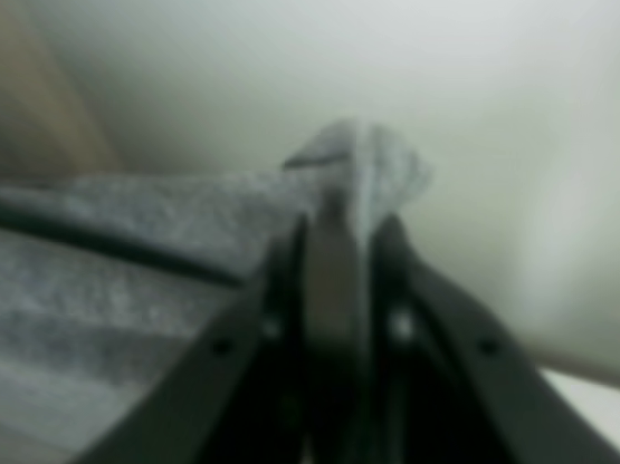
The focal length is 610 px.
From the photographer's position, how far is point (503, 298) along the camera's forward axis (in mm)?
587

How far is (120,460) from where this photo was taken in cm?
6.3

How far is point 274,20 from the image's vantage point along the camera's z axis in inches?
19.41

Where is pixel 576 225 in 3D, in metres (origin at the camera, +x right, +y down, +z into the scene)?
(0.224, -0.005, 0.498)

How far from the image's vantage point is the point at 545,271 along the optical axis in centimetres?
54.2

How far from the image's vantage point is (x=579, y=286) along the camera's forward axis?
53.8 cm

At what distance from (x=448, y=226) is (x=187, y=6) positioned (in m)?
0.286

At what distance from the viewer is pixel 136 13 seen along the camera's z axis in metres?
0.543

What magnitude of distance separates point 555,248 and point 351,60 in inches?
9.26

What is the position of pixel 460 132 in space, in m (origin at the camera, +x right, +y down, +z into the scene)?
(0.121, -0.078, 0.486)

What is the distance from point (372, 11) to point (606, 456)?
17.04 inches

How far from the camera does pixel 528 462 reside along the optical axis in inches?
2.35

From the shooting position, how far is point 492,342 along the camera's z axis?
8.2cm

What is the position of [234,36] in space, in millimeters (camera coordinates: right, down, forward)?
(-59, -156, 517)

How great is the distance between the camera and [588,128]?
0.439 m
